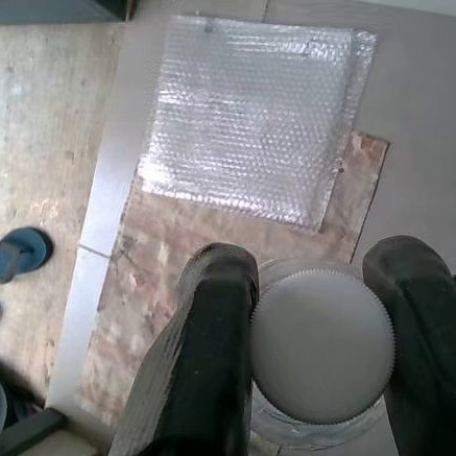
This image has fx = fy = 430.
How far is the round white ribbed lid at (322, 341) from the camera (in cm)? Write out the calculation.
Physical span ≈ 2.7 cm
Endpoints: (322, 270), (322, 423)
Apparent span = 423 − 270 = 153 px
Distance from the camera = focal length × physical span ÷ apparent span = 430 × 2.7 ÷ 153 = 7.6 cm
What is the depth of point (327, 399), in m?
0.07
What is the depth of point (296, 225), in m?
0.66
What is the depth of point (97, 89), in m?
0.82
